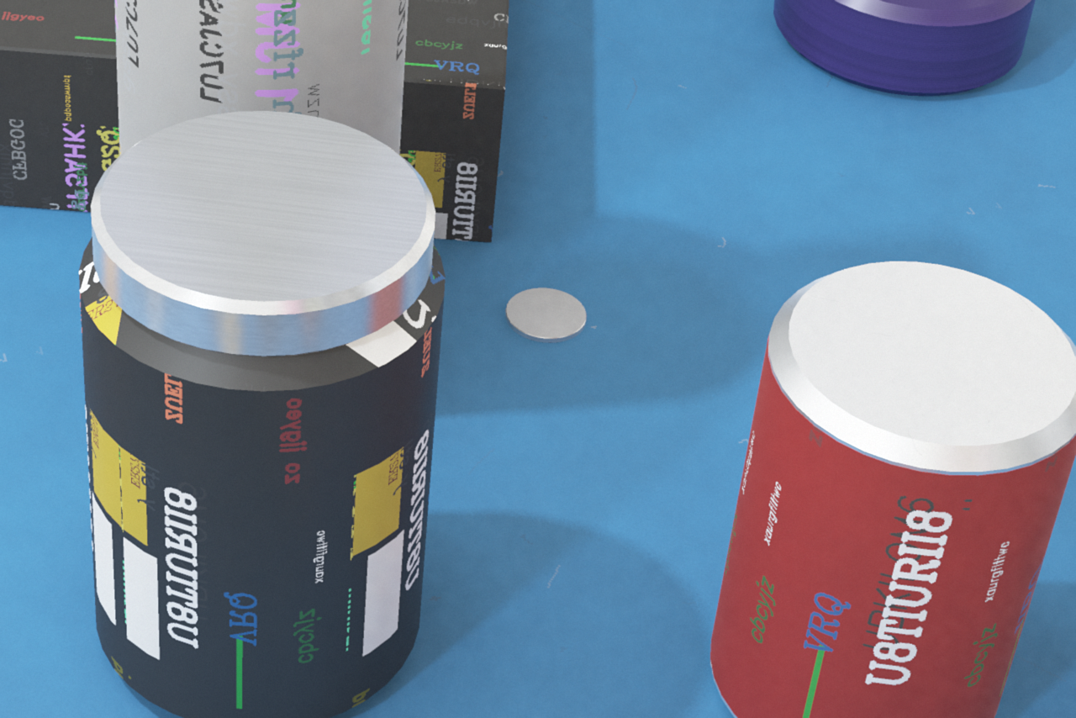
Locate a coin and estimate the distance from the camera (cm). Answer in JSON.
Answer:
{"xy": [545, 315], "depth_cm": 70.5}

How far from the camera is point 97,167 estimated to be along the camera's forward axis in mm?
717

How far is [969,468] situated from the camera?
50.7cm

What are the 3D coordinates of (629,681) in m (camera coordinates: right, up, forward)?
(0.023, -0.082, 0.595)

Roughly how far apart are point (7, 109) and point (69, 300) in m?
0.062

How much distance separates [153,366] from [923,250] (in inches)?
12.85

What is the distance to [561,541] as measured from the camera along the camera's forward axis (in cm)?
63.3

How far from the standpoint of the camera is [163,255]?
19.59 inches

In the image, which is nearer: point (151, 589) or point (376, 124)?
point (151, 589)

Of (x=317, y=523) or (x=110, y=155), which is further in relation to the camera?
(x=110, y=155)

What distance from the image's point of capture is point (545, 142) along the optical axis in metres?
0.780

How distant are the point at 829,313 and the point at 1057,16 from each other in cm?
37.6

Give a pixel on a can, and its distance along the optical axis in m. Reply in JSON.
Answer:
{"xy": [894, 497], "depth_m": 0.513}

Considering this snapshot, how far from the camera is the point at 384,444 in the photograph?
523 millimetres

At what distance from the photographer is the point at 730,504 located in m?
0.650

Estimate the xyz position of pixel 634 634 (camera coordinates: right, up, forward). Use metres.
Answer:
(0.025, -0.071, 0.608)

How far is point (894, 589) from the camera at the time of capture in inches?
20.86

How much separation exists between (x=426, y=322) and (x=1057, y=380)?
142mm
